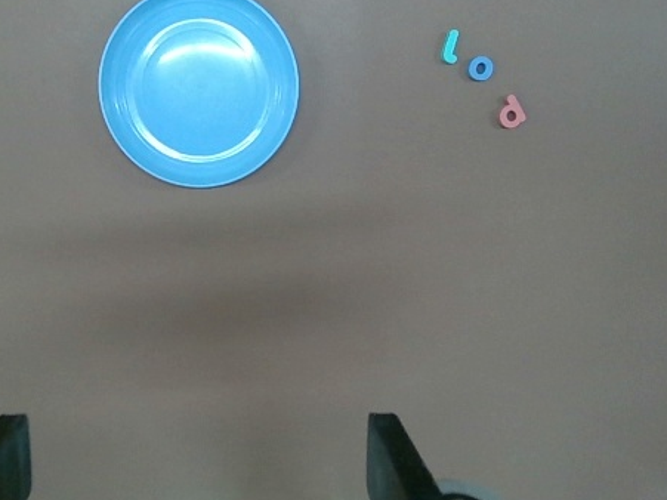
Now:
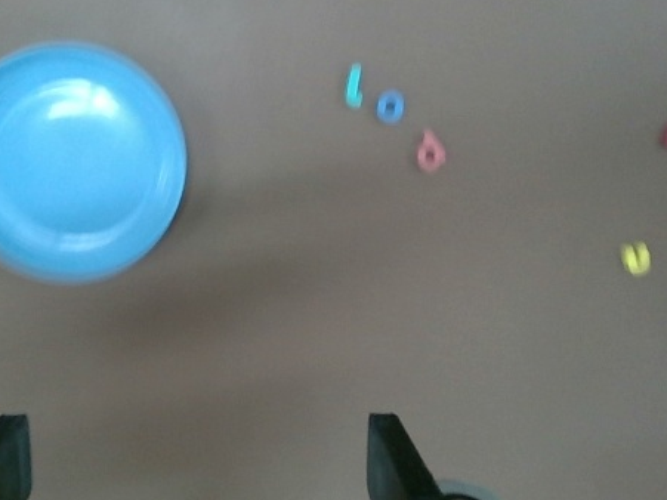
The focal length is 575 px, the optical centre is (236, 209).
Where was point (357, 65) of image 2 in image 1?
[455, 31]
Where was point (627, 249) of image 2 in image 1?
out of view
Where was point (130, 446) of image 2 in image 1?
[216, 348]
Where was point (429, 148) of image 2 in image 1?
[511, 109]
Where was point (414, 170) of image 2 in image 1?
[496, 127]
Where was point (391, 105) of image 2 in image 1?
[481, 68]
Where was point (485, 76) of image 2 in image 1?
[570, 49]
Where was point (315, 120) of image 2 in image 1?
[412, 74]
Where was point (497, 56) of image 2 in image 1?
[583, 32]
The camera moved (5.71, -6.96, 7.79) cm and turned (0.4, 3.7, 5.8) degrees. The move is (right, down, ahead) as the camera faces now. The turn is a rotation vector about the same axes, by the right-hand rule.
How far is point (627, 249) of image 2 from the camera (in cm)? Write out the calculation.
Match in image 1: out of view, so can't triangulate
Depth ~ 58.7 cm
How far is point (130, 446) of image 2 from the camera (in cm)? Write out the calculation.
Match in image 1: (216, 348)
Lens distortion: small
With the camera's turn undone = (216, 348) rotated by (-0.4, -3.7, -5.8) degrees = (193, 356)
Parallax in y = 356 - 446 = -90 px
Pixels from centre = 356 - 209 = 147 px
Depth = (focal length * move down - pixels from centre * move ahead) / parallax = (575 * (-6.96) - 147 * 7.79) / (-90) = (-4002 - 1145.13) / (-90) = -5147.13 / (-90) = 57.2 cm
